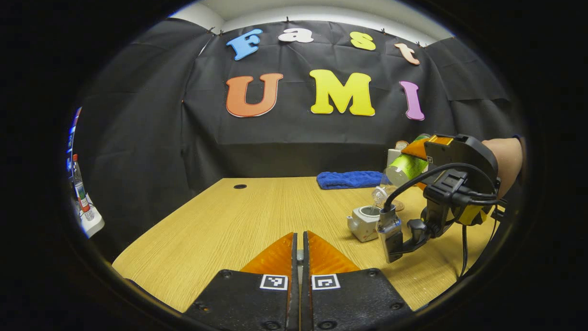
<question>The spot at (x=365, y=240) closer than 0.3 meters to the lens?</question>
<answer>Yes.</answer>
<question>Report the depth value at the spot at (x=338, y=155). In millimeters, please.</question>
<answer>681 millimeters.</answer>
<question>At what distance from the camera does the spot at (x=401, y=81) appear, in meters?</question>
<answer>0.598 meters.</answer>
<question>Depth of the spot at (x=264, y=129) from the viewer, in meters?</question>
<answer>0.677 meters.</answer>
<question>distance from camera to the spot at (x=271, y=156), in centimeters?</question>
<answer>69.0 centimeters.</answer>
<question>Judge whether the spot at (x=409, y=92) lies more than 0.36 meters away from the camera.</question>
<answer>Yes.</answer>
